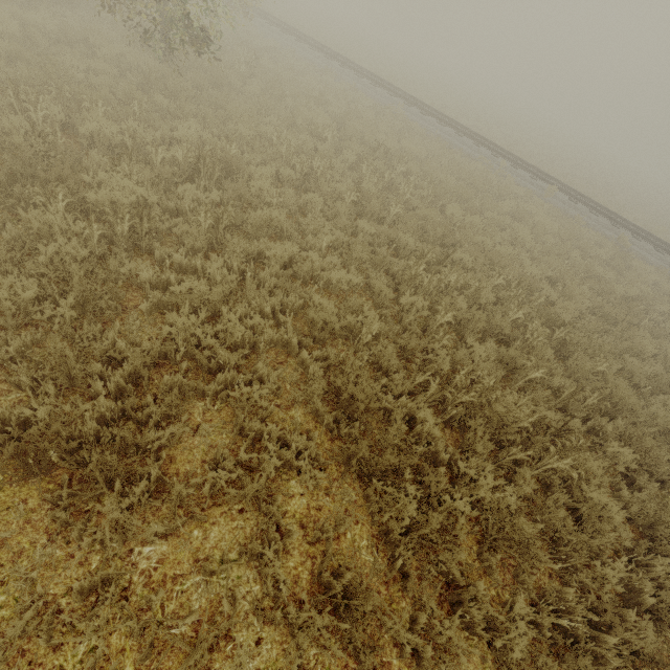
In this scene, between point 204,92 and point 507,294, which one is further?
point 204,92

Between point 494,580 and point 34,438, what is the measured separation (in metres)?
4.71

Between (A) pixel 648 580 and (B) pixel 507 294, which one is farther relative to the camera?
(B) pixel 507 294

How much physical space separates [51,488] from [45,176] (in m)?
4.27

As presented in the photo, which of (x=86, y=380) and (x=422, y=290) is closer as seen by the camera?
(x=86, y=380)

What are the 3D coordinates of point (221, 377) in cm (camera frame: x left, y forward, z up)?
(134, 394, -50)

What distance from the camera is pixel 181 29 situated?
7.57m

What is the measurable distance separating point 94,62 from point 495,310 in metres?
11.0

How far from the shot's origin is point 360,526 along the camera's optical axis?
3.65 meters

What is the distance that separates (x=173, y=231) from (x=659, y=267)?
17.8 metres

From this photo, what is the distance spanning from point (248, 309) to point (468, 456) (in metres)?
3.75

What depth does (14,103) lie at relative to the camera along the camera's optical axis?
574 centimetres

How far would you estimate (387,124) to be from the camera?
13.9m

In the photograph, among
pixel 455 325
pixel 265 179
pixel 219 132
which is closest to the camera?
pixel 455 325

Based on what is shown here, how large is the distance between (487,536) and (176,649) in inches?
127

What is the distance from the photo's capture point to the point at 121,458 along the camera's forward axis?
3295 mm

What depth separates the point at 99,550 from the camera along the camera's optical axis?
110 inches

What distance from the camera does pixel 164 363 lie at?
4102 mm

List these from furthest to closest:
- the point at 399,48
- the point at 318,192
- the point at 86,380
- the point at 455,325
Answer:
1. the point at 399,48
2. the point at 318,192
3. the point at 455,325
4. the point at 86,380

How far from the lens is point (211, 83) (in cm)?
1009

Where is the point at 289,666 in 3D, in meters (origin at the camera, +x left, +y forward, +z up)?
(0.37, 2.74, -2.71)

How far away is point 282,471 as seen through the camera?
12.3 ft
